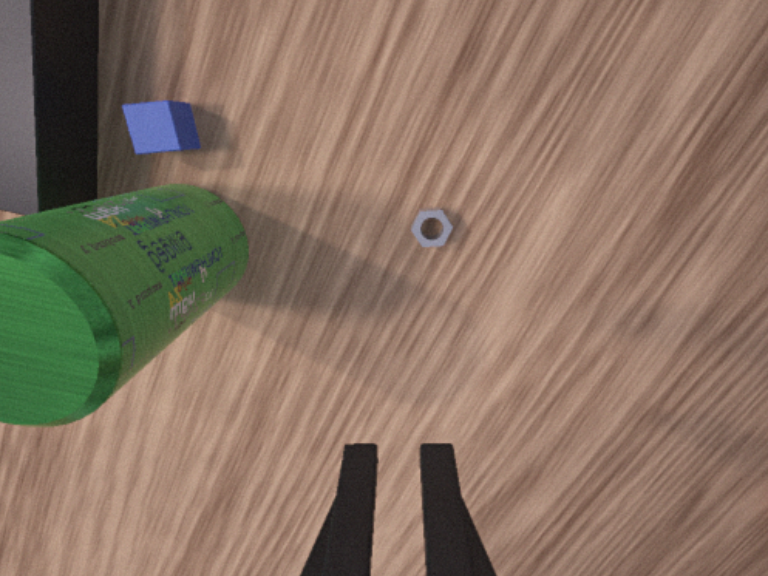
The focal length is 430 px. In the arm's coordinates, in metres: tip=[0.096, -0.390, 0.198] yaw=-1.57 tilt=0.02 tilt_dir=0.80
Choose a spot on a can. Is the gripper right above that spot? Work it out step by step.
Can: pixel (68, 300)
Going straight down, the gripper lands at: (403, 290)
Error right in the image ≈ -0.095 m
Error up in the image ≈ 0.041 m (measured parallel to the ground, though from here the point appears below the landing spot)
Image right, in the arm's axes = (cos(yaw), sin(yaw)) = (cos(-1.57), sin(-1.57)) = (0.001, -1.000)
Image up, in the arm's axes = (-sin(yaw), cos(yaw)) = (1.000, 0.001)
Move = error right * image right + error up * image up = -0.095 * (0.001, -1.000) + 0.041 * (1.000, 0.001) = (0.041, 0.095) m
New position = tip + move = (0.096, -0.390) + (0.041, 0.095) = (0.137, -0.295) m
Length of the move = sqrt(0.041^2 + 0.095^2) = 0.103 m
Lined up (within 0.02 m)? 0.103 >= 0.02, so no
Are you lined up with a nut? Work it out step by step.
Nut: pixel (439, 235)
Going straight down, the gripper lands at: (403, 290)
Error right in the image ≈ 0.019 m
Error up in the image ≈ 0.035 m
Image right, in the arm's axes = (cos(yaw), sin(yaw)) = (cos(-1.57), sin(-1.57)) = (0.001, -1.000)
Image up, in the arm's axes = (-sin(yaw), cos(yaw)) = (1.000, 0.001)
Move = error right * image right + error up * image up = 0.019 * (0.001, -1.000) + 0.035 * (1.000, 0.001) = (0.035, -0.019) m
New position = tip + move = (0.096, -0.390) + (0.035, -0.019) = (0.131, -0.409) m
Length of the move = sqrt(0.035^2 + (-0.019)^2) = 0.040 m
Lined up (within 0.02 m)? 0.040 >= 0.02, so no
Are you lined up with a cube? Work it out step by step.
Cube: pixel (161, 127)
Going straight down, the gripper lands at: (403, 290)
Error right in the image ≈ -0.114 m
Error up in the image ≈ 0.087 m
Image right, in the arm's axes = (cos(yaw), sin(yaw)) = (cos(-1.57), sin(-1.57)) = (0.001, -1.000)
Image up, in the arm's axes = (-sin(yaw), cos(yaw)) = (1.000, 0.001)
Move = error right * image right + error up * image up = -0.114 * (0.001, -1.000) + 0.087 * (1.000, 0.001) = (0.087, 0.114) m
New position = tip + move = (0.096, -0.390) + (0.087, 0.114) = (0.183, -0.276) m
Length of the move = sqrt(0.087^2 + 0.114^2) = 0.143 m
Lined up (within 0.02 m)? 0.143 >= 0.02, so no
